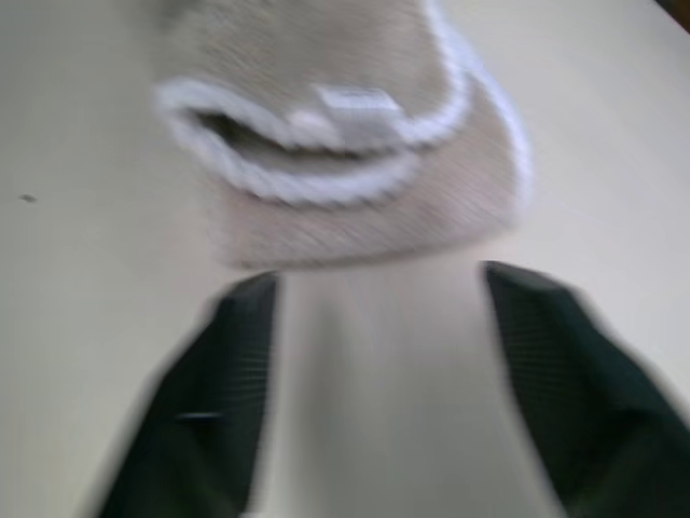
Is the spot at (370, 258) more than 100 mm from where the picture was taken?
yes
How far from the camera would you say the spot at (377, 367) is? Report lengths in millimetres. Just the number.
136
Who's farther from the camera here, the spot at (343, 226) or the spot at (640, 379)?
spot at (343, 226)
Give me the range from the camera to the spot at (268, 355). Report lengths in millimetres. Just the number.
86
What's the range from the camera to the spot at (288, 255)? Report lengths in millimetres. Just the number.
148
